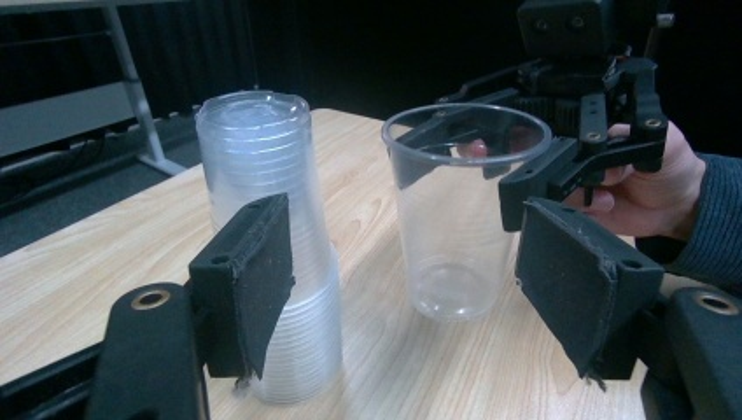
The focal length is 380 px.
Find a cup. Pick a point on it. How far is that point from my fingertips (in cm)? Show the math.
Where the fingertips would meet: pixel (403, 235), depth: about 11.4 cm
Cup: pixel (459, 144), depth: about 19.7 cm
Ahead = object depth - fingertip depth = 19.7 - 11.4 = 8.3 cm
Right of the fingertips: about 3.6 cm
Down from the fingertips: about -4.2 cm
Distance = sqrt(ahead^2 + right^2 + down^2) = sqrt(8.3^2 + 3.6^2 + (-4.2)^2) = 10.0 cm
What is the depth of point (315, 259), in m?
0.201
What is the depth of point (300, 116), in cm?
16.6
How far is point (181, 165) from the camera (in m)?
1.662
